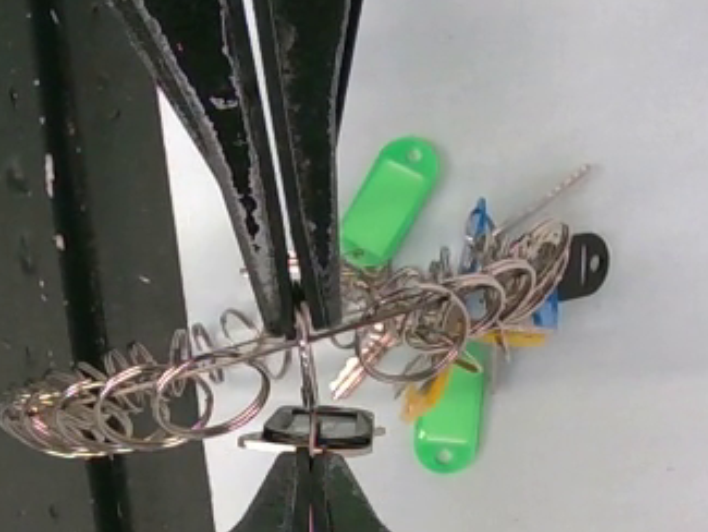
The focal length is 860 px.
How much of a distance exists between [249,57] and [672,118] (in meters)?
0.23

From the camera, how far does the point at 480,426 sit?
0.30 meters

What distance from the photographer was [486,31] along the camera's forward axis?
0.32m

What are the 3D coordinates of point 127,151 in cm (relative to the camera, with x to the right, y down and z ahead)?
(-8.4, -4.2, 31.9)

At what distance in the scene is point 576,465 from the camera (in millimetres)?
300

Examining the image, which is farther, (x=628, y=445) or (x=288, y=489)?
(x=628, y=445)

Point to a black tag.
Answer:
(582,256)

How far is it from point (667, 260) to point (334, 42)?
0.729 feet

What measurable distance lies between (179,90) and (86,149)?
215 mm

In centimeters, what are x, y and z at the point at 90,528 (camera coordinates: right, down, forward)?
(-9.7, 9.6, 29.9)

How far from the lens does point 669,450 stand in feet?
0.98

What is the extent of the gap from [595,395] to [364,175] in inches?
4.47

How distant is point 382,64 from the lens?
0.32 metres

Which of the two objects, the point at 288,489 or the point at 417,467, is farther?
the point at 417,467

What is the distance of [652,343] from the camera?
0.30 metres

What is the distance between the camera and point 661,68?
12.32 inches

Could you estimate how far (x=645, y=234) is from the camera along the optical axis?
30.7cm

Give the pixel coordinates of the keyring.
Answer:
(306, 360)

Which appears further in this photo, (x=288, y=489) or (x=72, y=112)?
(x=72, y=112)

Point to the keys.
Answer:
(452, 310)
